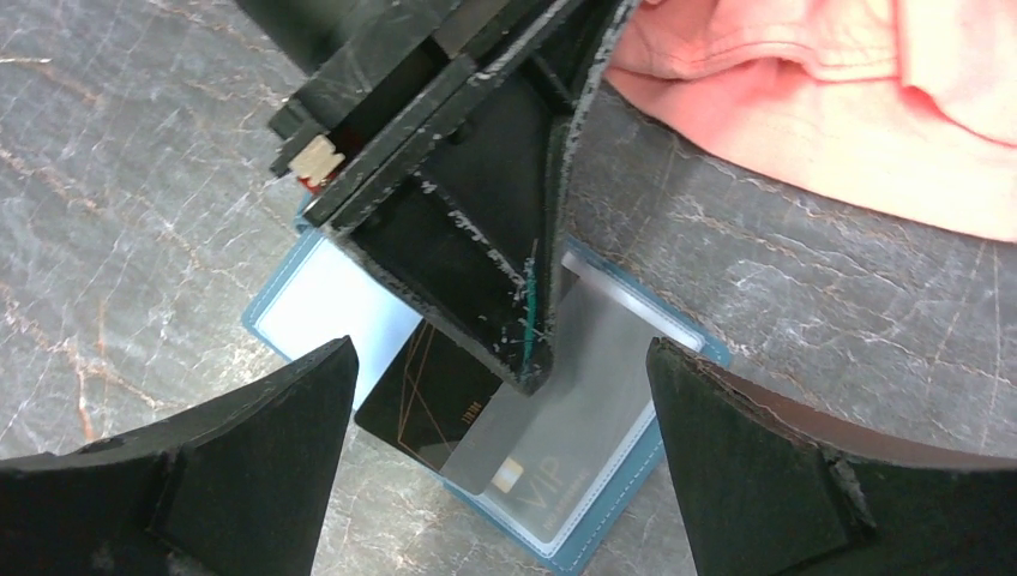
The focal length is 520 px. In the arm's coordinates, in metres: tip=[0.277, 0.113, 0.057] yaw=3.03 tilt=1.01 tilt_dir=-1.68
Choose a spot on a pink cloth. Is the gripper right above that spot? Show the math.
Pink cloth: pixel (849, 95)
Spot straight below the gripper: (500, 347)
Error right in the picture ~ 0.136 m
Error up in the picture ~ 0.098 m
Picture right, in the arm's axes = (cos(yaw), sin(yaw)) = (cos(3.03), sin(3.03)) = (-0.994, 0.111)
Picture up, in the arm's axes = (-sin(yaw), cos(yaw)) = (-0.111, -0.994)
Move = error right * picture right + error up * picture up = 0.136 * (-0.994, 0.111) + 0.098 * (-0.111, -0.994) = (-0.146, -0.082) m
New position = tip + move = (0.277, 0.113) + (-0.146, -0.082) = (0.131, 0.031) m
Length of the move = sqrt((-0.146)**2 + (-0.082)**2) = 0.167 m
Lined up (within 0.02 m)? 0.167 >= 0.02, so no
